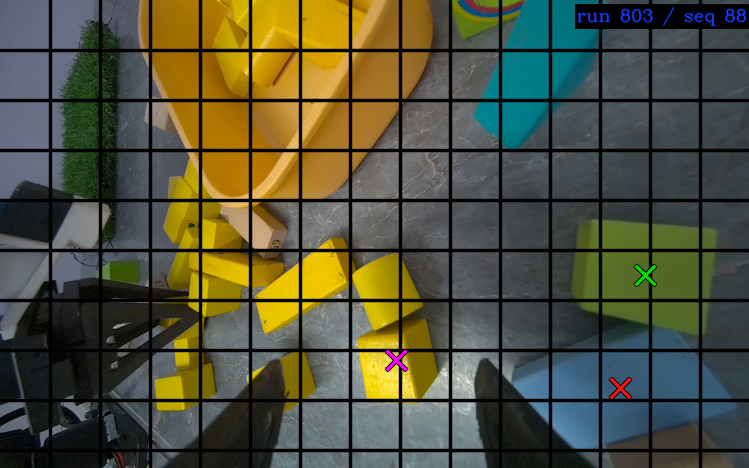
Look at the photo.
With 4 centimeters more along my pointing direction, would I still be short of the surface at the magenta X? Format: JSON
{"result": false}
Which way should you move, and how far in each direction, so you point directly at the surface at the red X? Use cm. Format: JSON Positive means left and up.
{"left_cm": -9, "up_cm": -1}
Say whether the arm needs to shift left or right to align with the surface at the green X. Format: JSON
{"result": "right"}
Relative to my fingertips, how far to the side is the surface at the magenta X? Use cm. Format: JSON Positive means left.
{"left_cm": -1}
